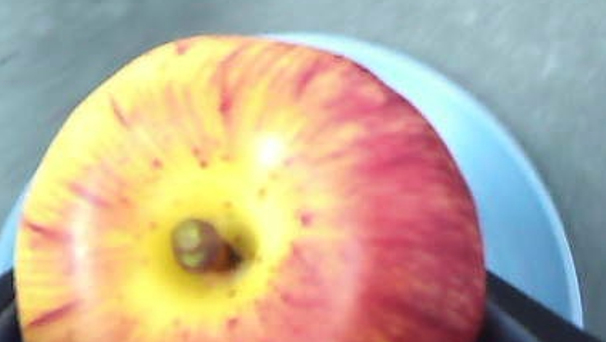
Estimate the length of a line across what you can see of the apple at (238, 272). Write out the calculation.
Actual size ≈ 6.3 cm
Edge pixels: (17, 284), (481, 259)
Size in pixels = √((481 - 17)² + (284 - 259)²) = 465 px
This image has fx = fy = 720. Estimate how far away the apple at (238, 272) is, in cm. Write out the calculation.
Depth = focal length · actual size / size in pixels = 720 · 6.3 / 465 = 9.8 cm
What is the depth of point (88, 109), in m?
0.104
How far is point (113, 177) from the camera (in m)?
0.096
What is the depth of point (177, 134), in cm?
9.7
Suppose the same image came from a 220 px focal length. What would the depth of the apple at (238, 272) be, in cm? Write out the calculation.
Depth = focal length · actual size / size in pixels = 220 · 6.3 / 465 = 3.0 cm
